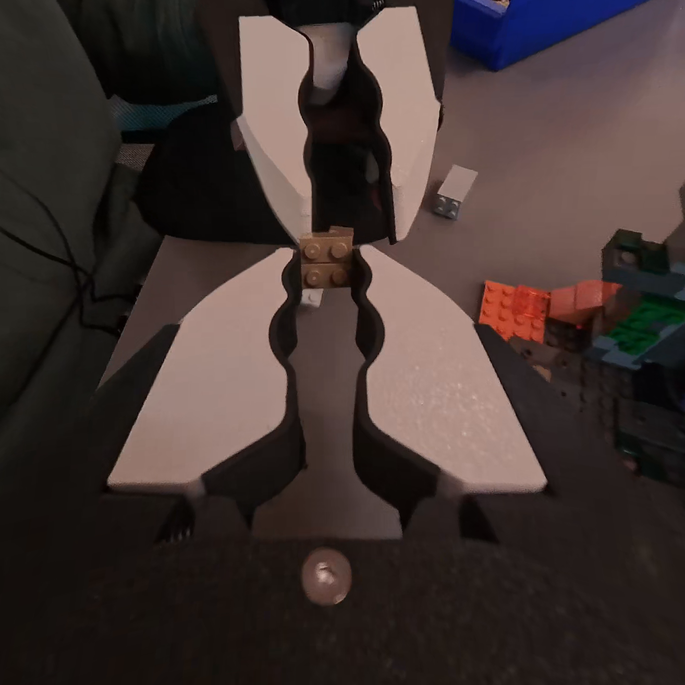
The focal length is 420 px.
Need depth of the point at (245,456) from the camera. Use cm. 7.0 centimetres
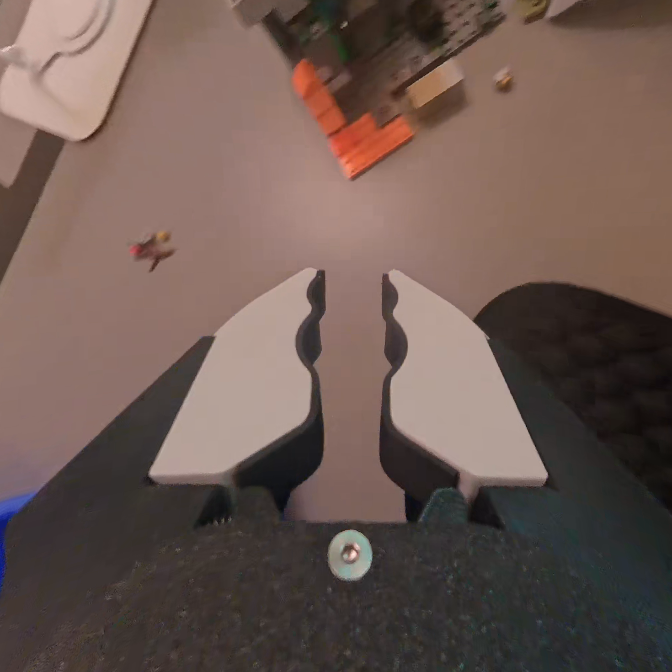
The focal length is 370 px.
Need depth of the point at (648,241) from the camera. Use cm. 17.4 centimetres
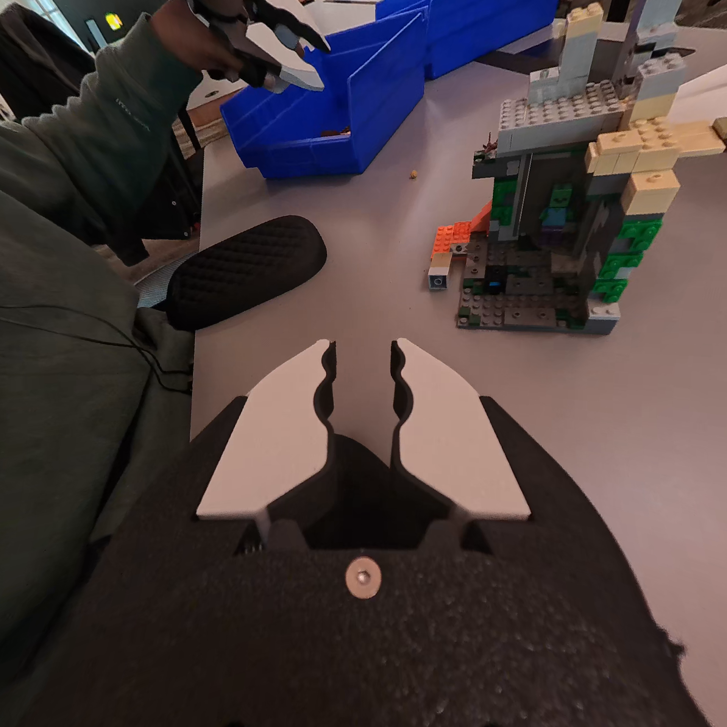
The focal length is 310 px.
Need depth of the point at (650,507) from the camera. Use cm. 14.6 centimetres
